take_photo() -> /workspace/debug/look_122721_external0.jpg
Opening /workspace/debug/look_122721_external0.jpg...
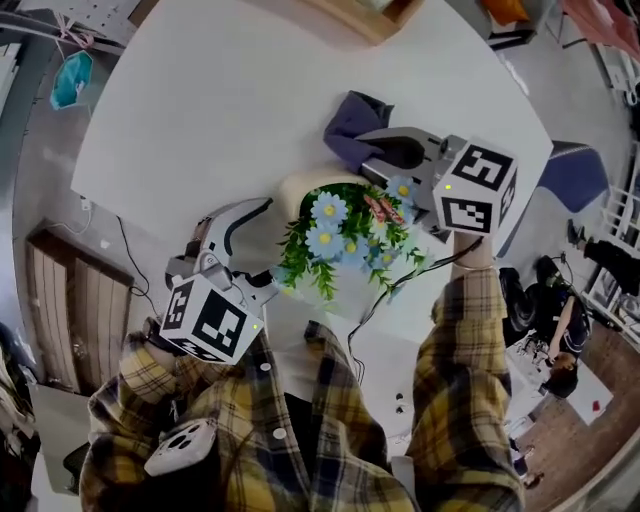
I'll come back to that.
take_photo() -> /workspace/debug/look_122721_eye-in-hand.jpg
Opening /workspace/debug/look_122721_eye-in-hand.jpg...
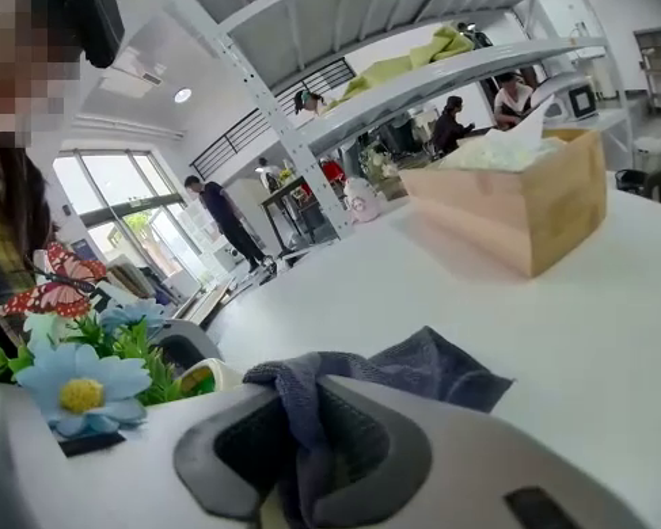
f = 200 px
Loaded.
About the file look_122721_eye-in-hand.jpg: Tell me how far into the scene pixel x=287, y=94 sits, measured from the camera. Close to 5.24 meters.
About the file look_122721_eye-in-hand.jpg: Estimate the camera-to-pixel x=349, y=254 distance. Pixel x=349, y=254 sits about 0.37 meters away.
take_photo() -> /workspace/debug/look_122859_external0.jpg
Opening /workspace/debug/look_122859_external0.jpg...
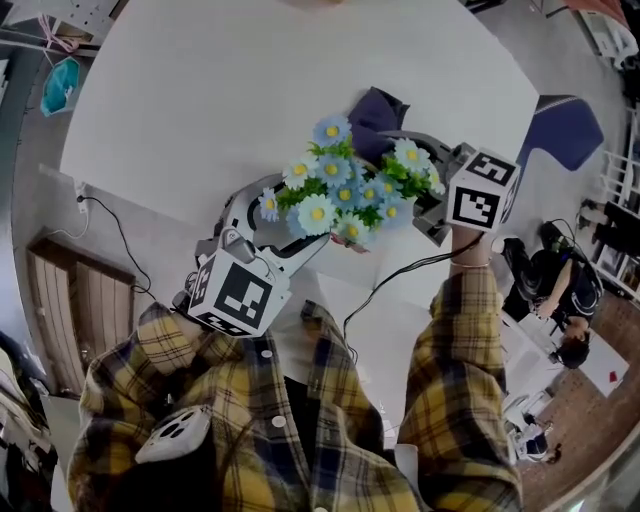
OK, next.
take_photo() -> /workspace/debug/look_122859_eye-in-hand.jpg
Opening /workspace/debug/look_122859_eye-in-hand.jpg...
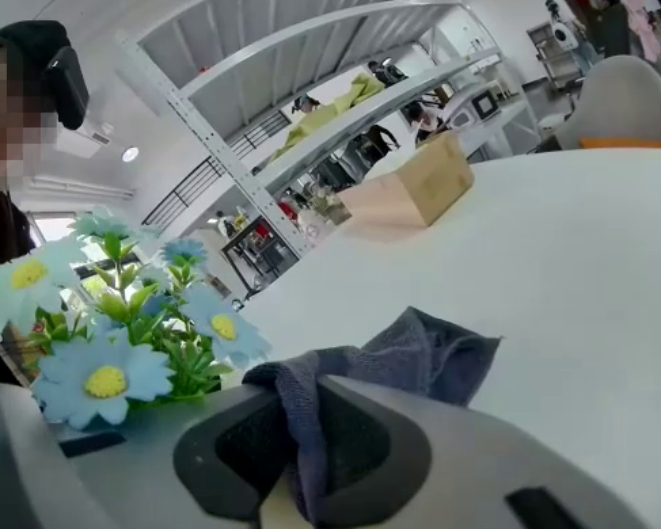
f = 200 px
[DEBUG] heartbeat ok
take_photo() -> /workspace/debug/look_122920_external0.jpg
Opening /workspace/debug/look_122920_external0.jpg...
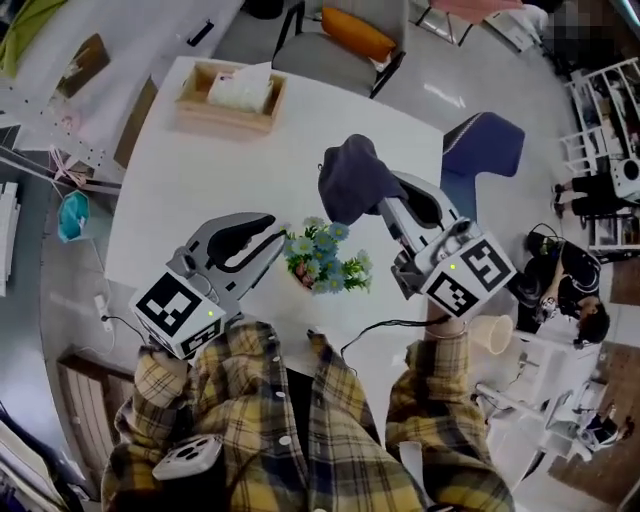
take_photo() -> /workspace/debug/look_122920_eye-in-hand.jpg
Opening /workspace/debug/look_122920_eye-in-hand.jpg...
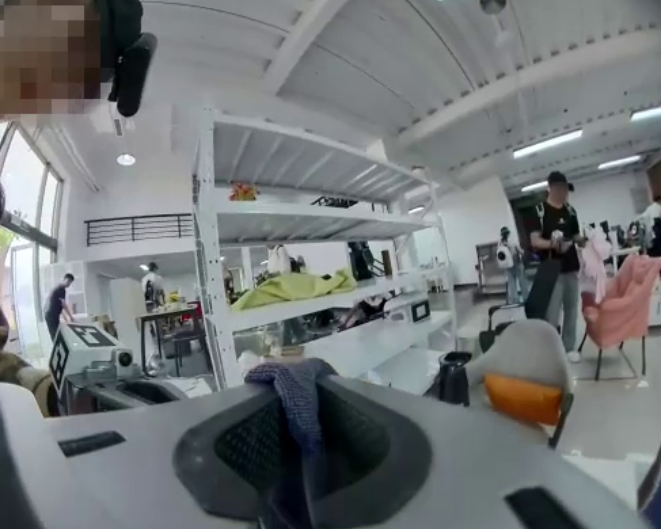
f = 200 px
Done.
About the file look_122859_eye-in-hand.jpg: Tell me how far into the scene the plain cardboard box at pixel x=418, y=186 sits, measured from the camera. It's 0.24 meters away.
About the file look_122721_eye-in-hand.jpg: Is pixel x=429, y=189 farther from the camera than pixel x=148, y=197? no
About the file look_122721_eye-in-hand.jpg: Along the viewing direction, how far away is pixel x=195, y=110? I'd estimate 4.74 meters.
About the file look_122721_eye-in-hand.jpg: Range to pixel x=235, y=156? It's about 5.91 meters away.
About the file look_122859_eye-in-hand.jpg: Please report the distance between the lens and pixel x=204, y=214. Estimated at 6.00 meters.
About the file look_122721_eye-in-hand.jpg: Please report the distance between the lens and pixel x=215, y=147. 5.68 meters from the camera.
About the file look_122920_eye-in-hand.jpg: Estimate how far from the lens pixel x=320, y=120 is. I'd say 1.91 meters.
